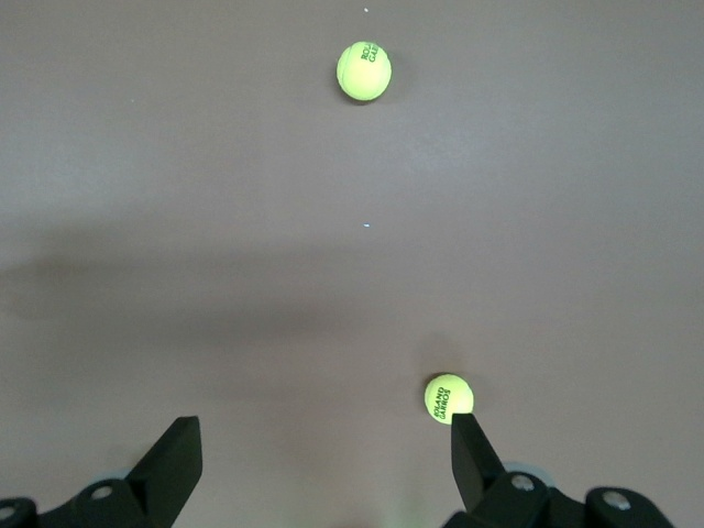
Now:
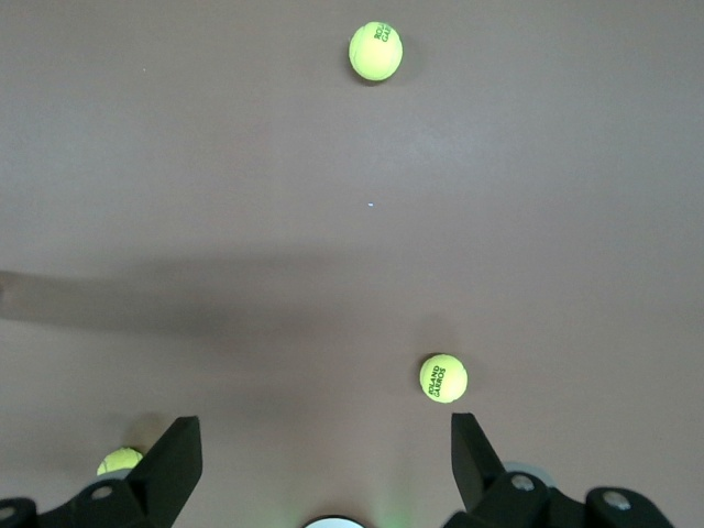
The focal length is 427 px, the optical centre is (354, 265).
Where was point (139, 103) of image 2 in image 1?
[128, 134]
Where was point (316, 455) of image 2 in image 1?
[323, 480]
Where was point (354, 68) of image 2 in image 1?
[343, 89]
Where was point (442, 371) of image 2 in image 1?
[447, 392]
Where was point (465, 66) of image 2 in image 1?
[457, 80]
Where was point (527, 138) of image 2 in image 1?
[524, 150]
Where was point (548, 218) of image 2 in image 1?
[549, 231]
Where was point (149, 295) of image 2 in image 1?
[147, 325]
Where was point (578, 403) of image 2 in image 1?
[589, 418]
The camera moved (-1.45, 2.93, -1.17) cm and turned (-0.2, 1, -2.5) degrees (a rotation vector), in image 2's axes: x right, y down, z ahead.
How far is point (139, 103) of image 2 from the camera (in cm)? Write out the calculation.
Match in image 1: (128, 134)
Lens distortion: small
Without the rotation = (128, 134) rotated by (0.2, -1, 2.5) degrees = (124, 121)
Shift in y = 121 − 103 = 18 px
Pixels from centre = 121 − 265 = -144 px
Depth = (focal length × move down − pixels from centre × move ahead) ÷ shift = (427 × 2.93 − (-144) × (-1.17)) ÷ 18 = (1251.11 − 168.48) ÷ 18 = 1082.63 ÷ 18 = 60.1 cm
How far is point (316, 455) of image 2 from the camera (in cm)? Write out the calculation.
Match in image 1: (323, 480)
Lens distortion: small
Without the rotation = (323, 480) rotated by (0.2, -1, 2.5) degrees = (306, 477)
Shift in y = 477 − 455 = 22 px
Pixels from centre = 477 − 265 = 212 px
Depth = (focal length × move down − pixels from centre × move ahead) ÷ shift = (427 × 2.93 − 212 × (-1.17)) ÷ 22 = (1251.11 − (-248.04)) ÷ 22 = 1499.15 ÷ 22 = 68.1 cm
